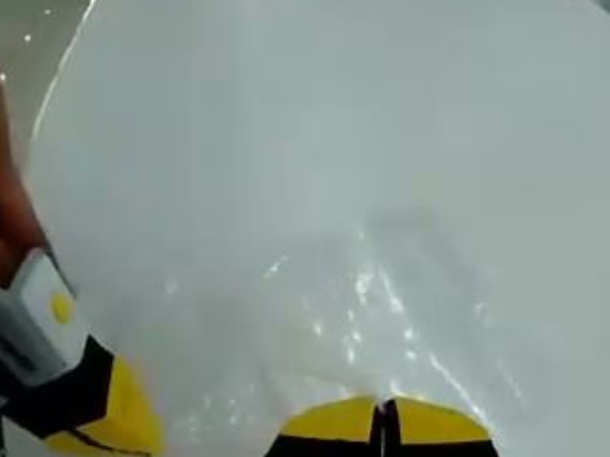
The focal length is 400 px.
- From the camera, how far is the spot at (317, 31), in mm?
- 423 millimeters
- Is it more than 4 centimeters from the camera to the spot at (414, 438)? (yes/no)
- Yes
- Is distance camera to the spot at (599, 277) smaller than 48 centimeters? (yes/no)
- Yes
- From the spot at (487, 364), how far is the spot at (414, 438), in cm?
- 16.4 centimeters
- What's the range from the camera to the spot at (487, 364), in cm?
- 21.9 centimeters
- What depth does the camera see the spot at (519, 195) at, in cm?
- 30.4 centimeters
